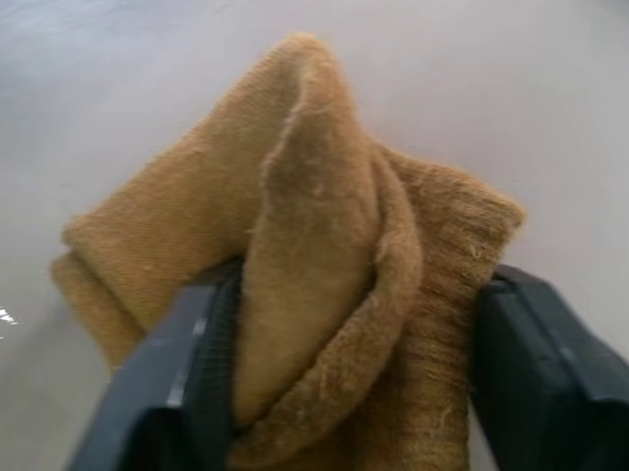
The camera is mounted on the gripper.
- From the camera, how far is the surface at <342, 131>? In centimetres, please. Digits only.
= 7.8
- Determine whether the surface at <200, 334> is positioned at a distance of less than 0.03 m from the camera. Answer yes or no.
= No
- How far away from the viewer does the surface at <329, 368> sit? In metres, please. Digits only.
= 0.072
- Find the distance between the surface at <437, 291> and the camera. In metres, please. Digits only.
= 0.082
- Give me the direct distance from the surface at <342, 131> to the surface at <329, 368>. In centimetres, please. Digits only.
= 4.2
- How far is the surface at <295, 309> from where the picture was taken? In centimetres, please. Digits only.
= 7.5
